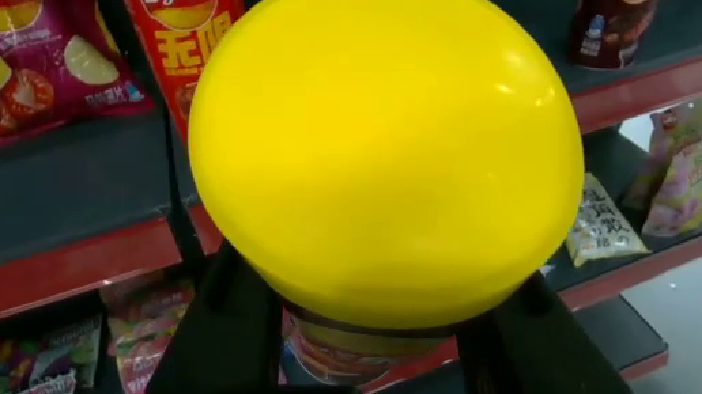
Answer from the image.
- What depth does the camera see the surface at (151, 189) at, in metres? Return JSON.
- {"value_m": 0.346}
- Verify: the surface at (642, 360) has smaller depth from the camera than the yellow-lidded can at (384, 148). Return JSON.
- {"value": false}
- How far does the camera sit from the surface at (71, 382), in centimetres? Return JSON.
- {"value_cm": 60.7}
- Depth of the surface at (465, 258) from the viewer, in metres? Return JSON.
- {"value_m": 0.067}
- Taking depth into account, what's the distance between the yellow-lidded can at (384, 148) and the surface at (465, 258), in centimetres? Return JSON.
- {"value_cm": 2.1}
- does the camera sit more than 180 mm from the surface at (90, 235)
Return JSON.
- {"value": true}
